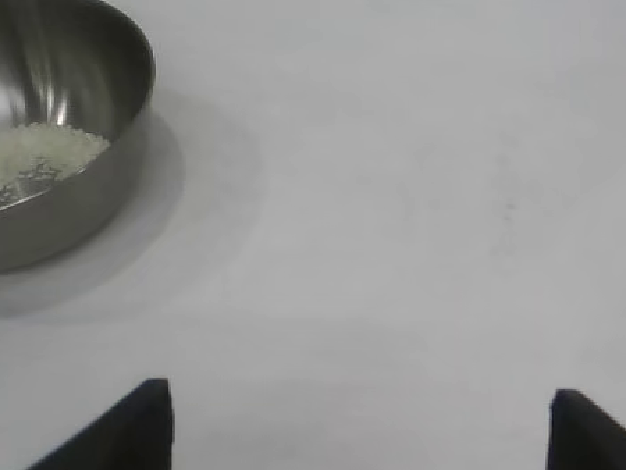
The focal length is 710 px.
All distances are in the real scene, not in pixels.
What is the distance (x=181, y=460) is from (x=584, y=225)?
0.914 ft

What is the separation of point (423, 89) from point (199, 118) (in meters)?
0.171

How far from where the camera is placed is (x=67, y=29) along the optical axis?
0.503 meters

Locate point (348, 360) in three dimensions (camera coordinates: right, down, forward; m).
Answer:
(0.019, 0.069, 0.390)

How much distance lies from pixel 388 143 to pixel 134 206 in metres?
0.180

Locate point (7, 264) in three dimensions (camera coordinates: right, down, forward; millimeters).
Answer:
(-170, 17, 417)

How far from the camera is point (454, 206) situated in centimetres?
46.3

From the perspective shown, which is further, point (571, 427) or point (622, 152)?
point (622, 152)

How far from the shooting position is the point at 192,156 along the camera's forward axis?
0.513 m

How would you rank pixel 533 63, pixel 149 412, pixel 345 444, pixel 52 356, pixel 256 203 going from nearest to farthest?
pixel 149 412, pixel 345 444, pixel 52 356, pixel 256 203, pixel 533 63

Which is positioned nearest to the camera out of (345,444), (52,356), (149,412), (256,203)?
(149,412)

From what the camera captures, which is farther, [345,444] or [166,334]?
[166,334]

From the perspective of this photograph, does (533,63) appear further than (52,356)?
Yes

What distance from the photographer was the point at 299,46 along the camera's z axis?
59.9 cm

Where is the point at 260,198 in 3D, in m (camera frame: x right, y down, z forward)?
(-0.035, -0.025, 0.481)

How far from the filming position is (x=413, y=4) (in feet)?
2.077

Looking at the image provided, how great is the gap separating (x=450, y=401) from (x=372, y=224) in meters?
0.134

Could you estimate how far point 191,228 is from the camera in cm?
46.5

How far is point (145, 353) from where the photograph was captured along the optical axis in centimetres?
40.3

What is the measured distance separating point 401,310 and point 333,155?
0.144m

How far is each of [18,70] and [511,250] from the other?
0.357m

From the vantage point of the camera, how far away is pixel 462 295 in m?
0.414

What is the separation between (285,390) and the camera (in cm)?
38.0
